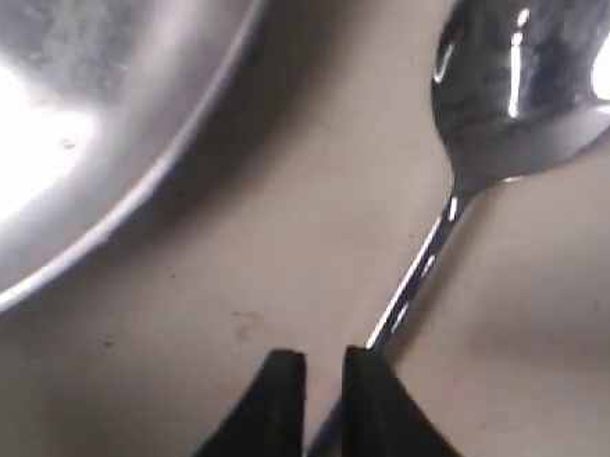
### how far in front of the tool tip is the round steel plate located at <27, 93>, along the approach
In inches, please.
Something like 2 inches.

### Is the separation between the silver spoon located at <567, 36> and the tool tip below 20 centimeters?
Yes.

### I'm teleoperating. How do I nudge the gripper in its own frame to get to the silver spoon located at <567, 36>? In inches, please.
Using the gripper's own axes, the move from the fingertips to the silver spoon located at <567, 36> is 2 inches to the right, 2 inches up and 1 inch forward.

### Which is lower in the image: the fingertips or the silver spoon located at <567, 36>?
In the image, the fingertips appear lower than the silver spoon located at <567, 36>.

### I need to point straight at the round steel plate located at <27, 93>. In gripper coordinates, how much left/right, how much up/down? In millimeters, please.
Move the gripper 63 millimeters to the left and 45 millimeters up.

